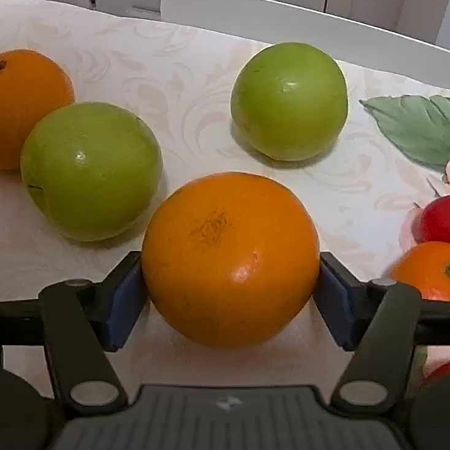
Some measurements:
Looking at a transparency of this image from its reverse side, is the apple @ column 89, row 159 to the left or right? right
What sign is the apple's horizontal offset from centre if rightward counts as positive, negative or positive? negative
